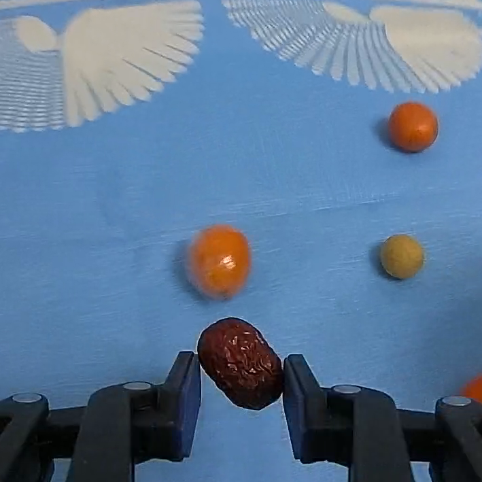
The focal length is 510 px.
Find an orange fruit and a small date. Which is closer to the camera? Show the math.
Orange fruit: at (219, 256), depth ≈ 27.5 cm
Small date: at (238, 357), depth ≈ 13.8 cm
Comparison: 13.8 < 27.5
Closer to the camera: small date
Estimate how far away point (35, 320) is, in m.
0.272
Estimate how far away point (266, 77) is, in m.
0.408
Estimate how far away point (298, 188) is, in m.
0.338
